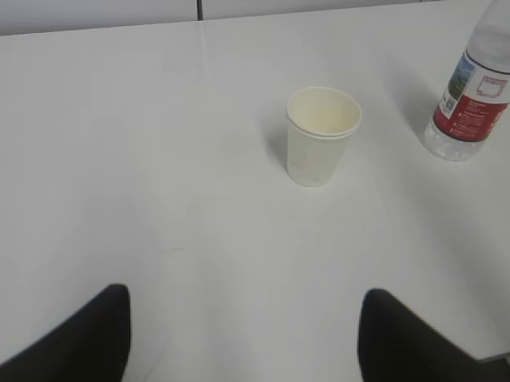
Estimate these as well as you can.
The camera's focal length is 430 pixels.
Query: To approach the cup at pixel (320, 134) from its side facing away from the gripper, should you come in from the right or left, in the camera's view?
Result: right
Query: Along the camera's left-right direction, which way would the bottle at pixel (475, 96) have to move to get closer to the cup at pixel (320, 134): right or left?
Result: left
